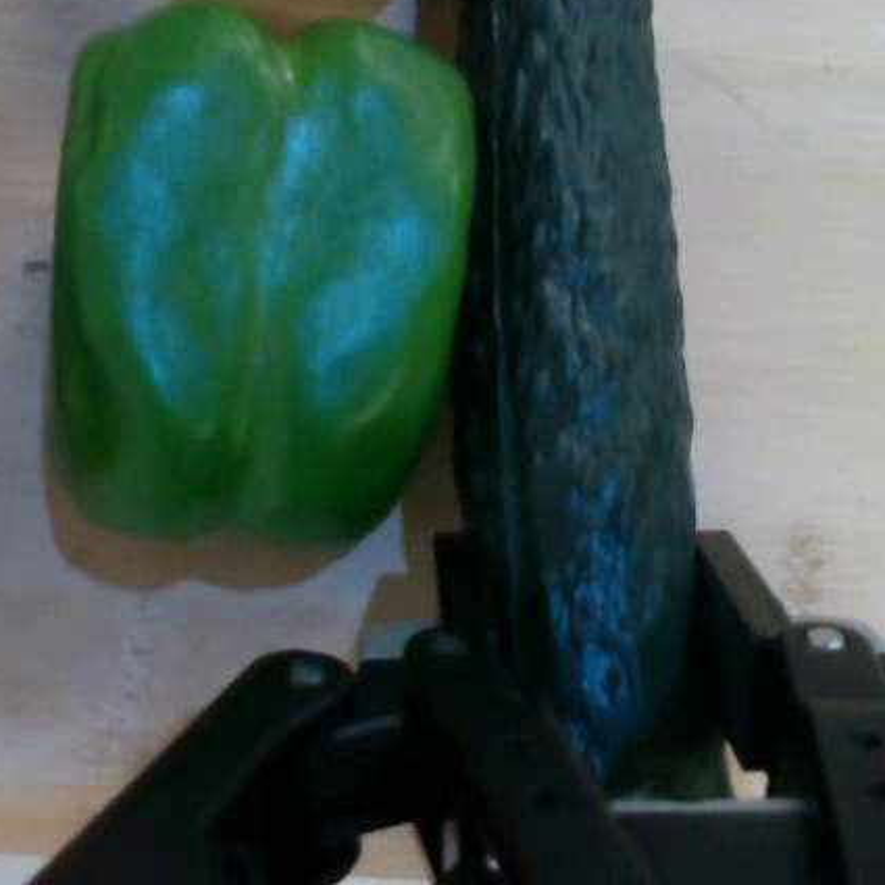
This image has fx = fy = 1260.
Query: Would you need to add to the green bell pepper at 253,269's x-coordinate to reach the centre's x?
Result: yes
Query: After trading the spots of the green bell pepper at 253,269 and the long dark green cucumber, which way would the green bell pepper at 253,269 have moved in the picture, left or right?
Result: right
